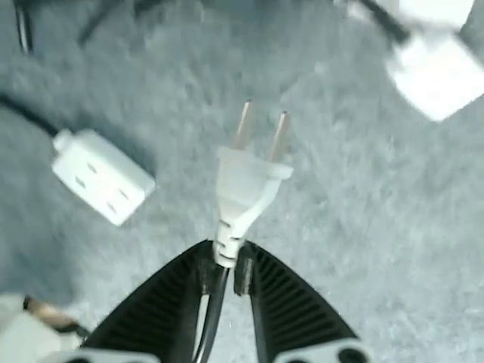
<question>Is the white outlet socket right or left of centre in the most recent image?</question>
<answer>left</answer>
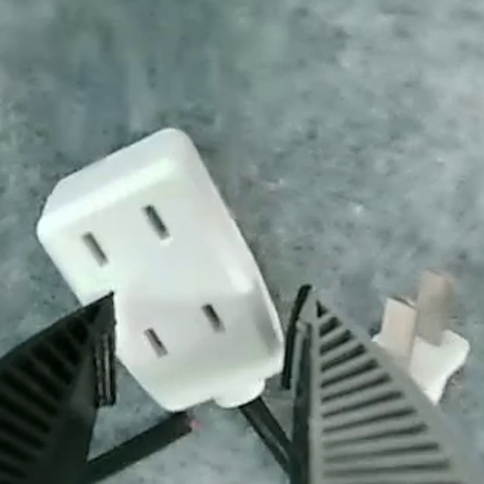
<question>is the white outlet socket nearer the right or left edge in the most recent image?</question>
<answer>left</answer>
